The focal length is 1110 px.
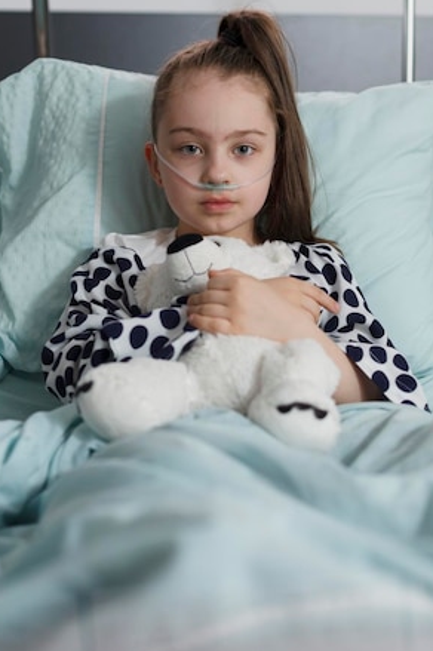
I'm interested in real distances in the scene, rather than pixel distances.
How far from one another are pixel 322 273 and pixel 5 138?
1.76 ft

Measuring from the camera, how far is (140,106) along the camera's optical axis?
5.45ft

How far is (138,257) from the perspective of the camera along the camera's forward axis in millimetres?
1449

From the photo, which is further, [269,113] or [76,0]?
[76,0]

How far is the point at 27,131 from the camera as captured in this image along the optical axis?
1.67 m

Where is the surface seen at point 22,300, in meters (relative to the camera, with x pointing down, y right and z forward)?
(-0.03, -0.26, 1.49)

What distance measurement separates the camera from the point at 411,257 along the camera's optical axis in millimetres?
1596

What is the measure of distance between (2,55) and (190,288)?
1.22 m

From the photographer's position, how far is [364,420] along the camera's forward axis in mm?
1151

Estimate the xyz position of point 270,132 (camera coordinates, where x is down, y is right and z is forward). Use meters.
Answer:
(-0.25, 0.07, 1.44)

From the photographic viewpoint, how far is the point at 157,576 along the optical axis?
42 centimetres

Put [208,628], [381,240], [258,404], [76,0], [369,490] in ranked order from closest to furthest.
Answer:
[208,628], [369,490], [258,404], [381,240], [76,0]

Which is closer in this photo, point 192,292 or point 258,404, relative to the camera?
point 258,404

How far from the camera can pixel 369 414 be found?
46.7 inches

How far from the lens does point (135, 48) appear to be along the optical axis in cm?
236

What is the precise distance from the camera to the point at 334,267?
4.81 feet

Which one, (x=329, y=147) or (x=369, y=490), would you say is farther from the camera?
(x=329, y=147)

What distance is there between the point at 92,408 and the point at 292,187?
0.59 metres

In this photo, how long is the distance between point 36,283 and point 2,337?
0.29ft

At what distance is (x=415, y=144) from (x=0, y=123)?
627 millimetres

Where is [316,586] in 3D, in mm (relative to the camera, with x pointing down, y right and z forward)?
(90, 35, 389)

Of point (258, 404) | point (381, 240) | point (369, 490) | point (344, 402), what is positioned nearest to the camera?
point (369, 490)

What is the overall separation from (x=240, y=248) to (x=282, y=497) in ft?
2.30
